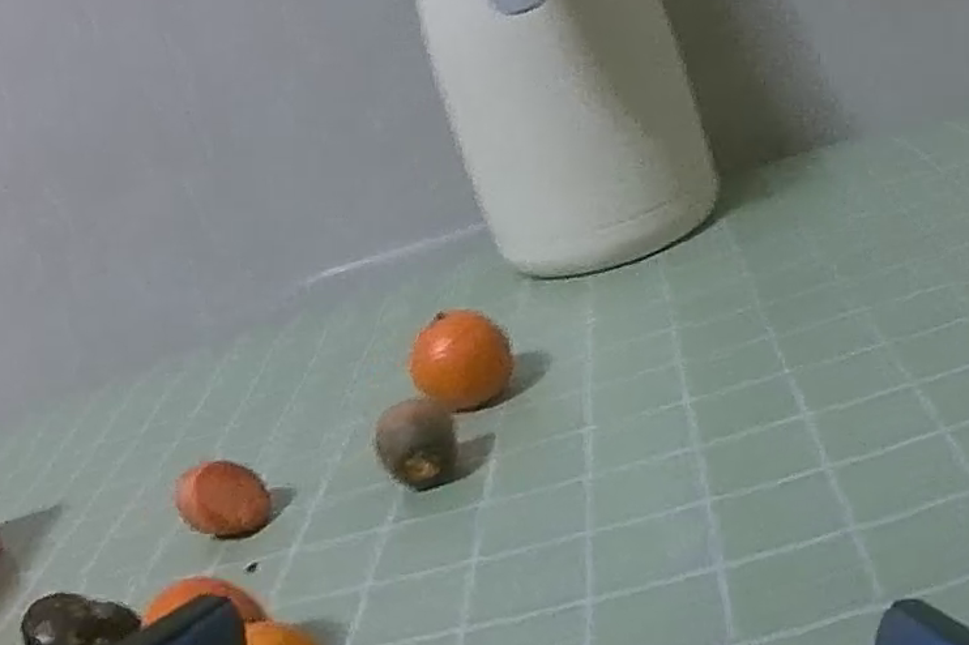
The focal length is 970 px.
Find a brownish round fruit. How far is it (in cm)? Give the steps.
Pixel: (414, 441)
Edges: (415, 398), (415, 490)
Size in the image = 490 - 398 = 92 px
Physical size ≈ 3.3 cm
Depth = focal length · physical size / size in the image = 970 · 3.3 / 92 = 34.8 cm
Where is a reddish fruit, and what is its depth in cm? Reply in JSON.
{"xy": [223, 499], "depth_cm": 35.4}
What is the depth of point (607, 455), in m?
0.33
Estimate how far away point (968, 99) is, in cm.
56.9
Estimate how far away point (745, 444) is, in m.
0.30
